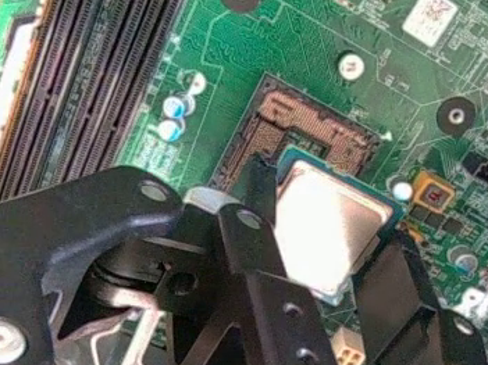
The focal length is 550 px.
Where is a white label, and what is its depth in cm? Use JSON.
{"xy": [433, 11], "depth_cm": 15.9}
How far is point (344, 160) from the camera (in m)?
0.178
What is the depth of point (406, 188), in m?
0.176
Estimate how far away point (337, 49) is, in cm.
16.4
